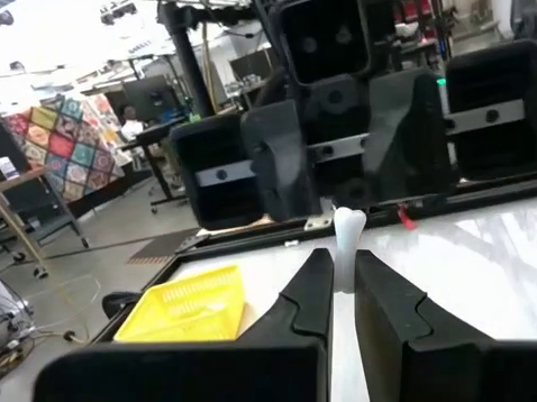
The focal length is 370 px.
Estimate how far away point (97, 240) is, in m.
4.23
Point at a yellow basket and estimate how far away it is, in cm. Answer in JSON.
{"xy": [180, 310], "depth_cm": 55.0}
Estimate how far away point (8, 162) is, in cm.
365.7
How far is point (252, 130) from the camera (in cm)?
17.7
